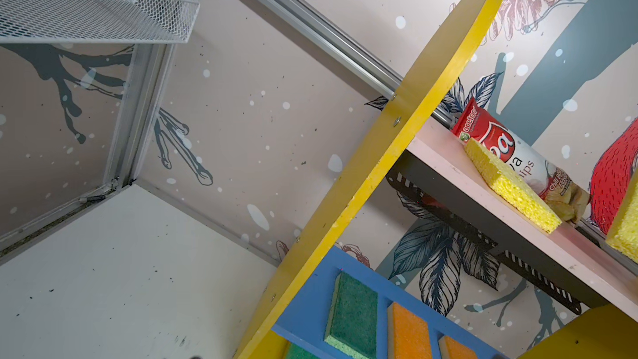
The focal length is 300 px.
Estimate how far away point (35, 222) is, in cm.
47.5
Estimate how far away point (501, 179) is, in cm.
26.9
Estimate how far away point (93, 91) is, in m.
0.449
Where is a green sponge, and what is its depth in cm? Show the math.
Pixel: (353, 316)
Endpoints: (348, 355), (363, 284)
Apparent size = √((363 - 348)² + (355 - 284)²) = 73 px
Actual size ≈ 10.8 cm
Distance from the camera = focal length × actual size / apparent size = 300 × 10.8 / 73 = 44.4 cm
